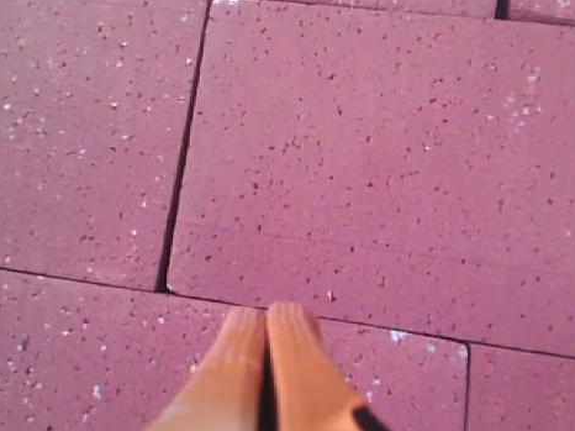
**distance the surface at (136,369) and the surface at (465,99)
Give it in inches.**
6 inches.

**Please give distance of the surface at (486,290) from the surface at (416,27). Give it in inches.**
4 inches.

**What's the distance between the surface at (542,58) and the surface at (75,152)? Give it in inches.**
7 inches.

